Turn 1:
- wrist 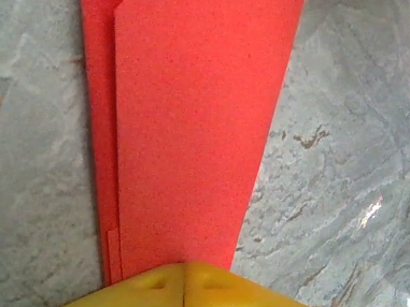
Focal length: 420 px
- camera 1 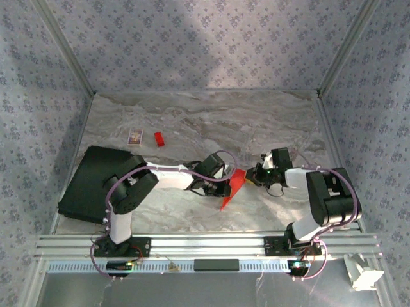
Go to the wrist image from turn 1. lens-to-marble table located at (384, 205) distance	161 millimetres
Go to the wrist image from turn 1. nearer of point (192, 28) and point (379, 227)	Point (192, 28)
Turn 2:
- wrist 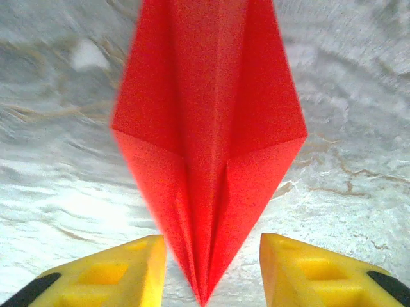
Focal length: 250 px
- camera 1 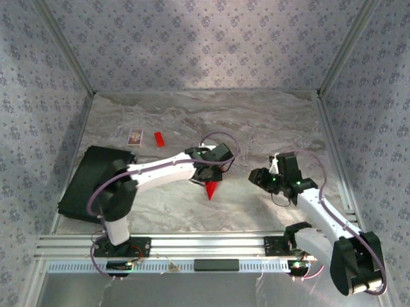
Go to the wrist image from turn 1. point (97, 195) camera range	76 millimetres
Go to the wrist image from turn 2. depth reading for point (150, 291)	74 millimetres
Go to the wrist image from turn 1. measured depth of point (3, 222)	66 millimetres
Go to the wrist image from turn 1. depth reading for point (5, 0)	57 millimetres
